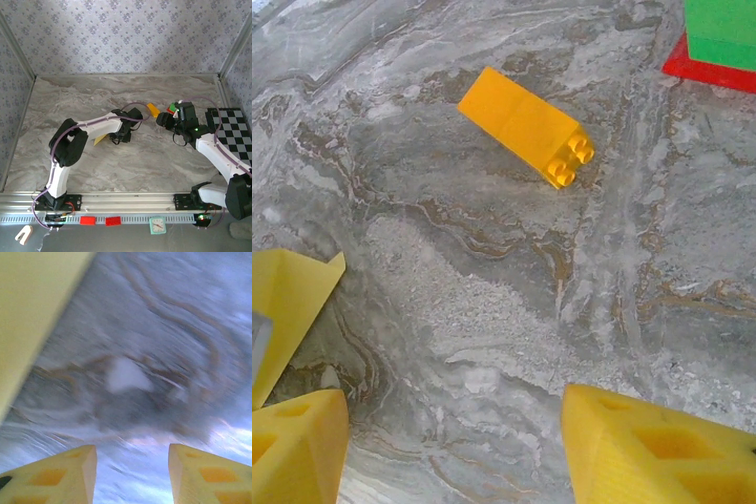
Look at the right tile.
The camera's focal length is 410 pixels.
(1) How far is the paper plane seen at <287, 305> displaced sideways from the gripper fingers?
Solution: left by 13.6 centimetres
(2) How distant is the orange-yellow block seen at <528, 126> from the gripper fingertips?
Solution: 17.4 centimetres
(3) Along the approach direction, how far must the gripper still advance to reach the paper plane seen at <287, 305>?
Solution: 21.9 centimetres
